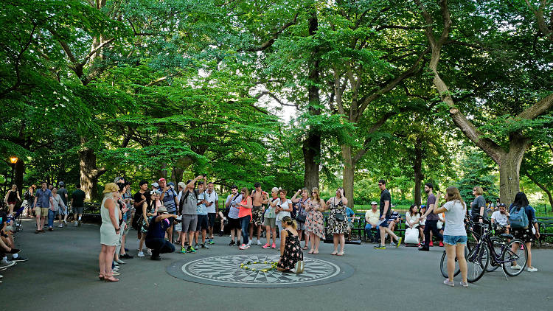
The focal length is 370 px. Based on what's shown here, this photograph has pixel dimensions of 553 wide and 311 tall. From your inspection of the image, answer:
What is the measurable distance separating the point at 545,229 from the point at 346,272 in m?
12.8

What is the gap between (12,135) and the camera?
23.1 metres

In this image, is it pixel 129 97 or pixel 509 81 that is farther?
pixel 509 81

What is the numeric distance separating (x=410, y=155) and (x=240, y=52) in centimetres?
1509

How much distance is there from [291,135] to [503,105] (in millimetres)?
11618

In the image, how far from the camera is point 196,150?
16891mm

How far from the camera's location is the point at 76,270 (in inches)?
296

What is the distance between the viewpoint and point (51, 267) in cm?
776

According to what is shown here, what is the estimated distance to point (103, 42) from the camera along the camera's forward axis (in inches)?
741

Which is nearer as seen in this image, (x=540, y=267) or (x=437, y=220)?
(x=540, y=267)

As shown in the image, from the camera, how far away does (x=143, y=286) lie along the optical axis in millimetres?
6340

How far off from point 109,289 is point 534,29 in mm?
19992

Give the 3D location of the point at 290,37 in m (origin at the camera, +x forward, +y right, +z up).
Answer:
(18.14, 0.70, 5.74)

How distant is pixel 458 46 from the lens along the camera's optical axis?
790 inches

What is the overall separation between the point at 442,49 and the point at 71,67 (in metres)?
18.6

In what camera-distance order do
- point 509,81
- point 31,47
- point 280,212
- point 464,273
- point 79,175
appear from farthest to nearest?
point 79,175 → point 509,81 → point 280,212 → point 31,47 → point 464,273

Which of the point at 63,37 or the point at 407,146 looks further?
the point at 407,146

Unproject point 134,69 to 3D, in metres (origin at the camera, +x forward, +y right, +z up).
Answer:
(15.96, -6.06, 3.67)

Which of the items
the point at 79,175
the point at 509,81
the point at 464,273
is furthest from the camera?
the point at 79,175

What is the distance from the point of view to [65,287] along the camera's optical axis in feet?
20.1

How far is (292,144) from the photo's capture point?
18.2 meters

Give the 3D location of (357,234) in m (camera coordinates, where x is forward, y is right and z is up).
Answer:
(16.16, 3.52, -3.43)

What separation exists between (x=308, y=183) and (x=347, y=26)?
7767mm
